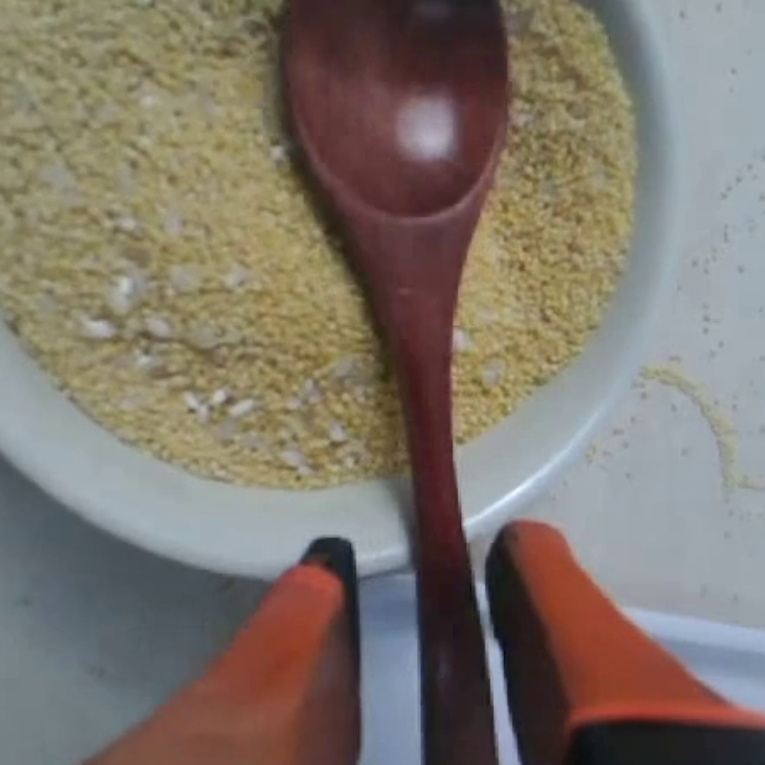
1. Looking at a see-through print of this image from the printed side, is the spoon near x=397, y=83 to the left or right of the grain near x=160, y=262?
1: right
2: left
1
2. Which half of the picture (left or right) would you mask so that the grain near x=160, y=262 stays visible?
1: right
2: left
1
3. Scanning the photo from top to bottom, do you reach the spoon near x=397, y=83 before the grain near x=160, y=262?
1: yes
2: no
1
4. Would a gripper nudging the bowl near x=219, y=526 straight to the image's vertical midline push it right or left?
1: right
2: left
1
